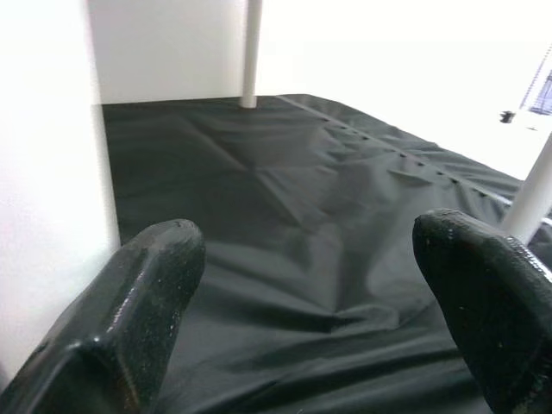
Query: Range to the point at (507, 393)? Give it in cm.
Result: 6 centimetres
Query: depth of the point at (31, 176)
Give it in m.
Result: 0.08 metres
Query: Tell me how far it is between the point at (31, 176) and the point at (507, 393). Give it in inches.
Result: 4 inches
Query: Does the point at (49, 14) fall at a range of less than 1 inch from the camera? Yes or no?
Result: no
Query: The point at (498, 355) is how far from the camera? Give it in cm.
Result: 7 centimetres
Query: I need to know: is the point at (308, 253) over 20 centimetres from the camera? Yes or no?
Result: yes
